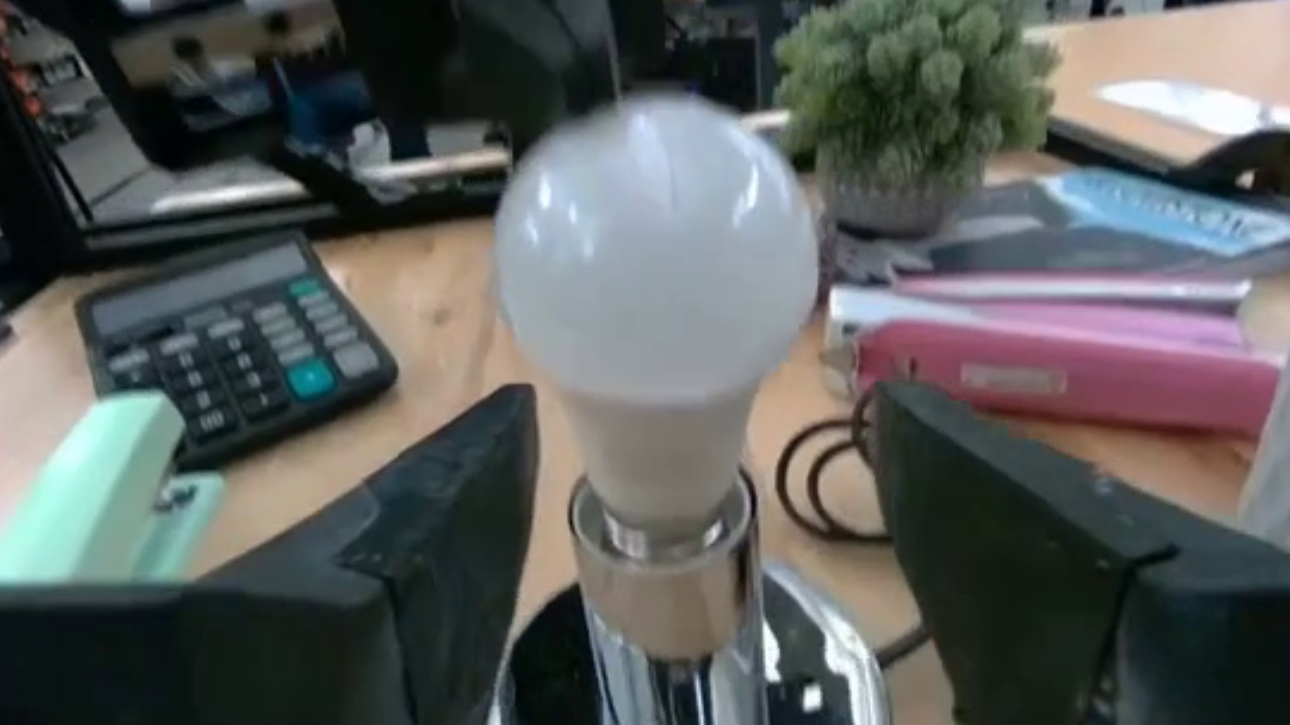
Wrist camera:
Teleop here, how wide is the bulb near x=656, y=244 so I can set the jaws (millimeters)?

50 millimeters.

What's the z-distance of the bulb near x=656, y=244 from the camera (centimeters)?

11.5 centimeters.

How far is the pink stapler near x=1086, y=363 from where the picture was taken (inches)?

11.1 inches.

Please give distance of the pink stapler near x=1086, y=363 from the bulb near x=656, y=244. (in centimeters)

23.7 centimeters.

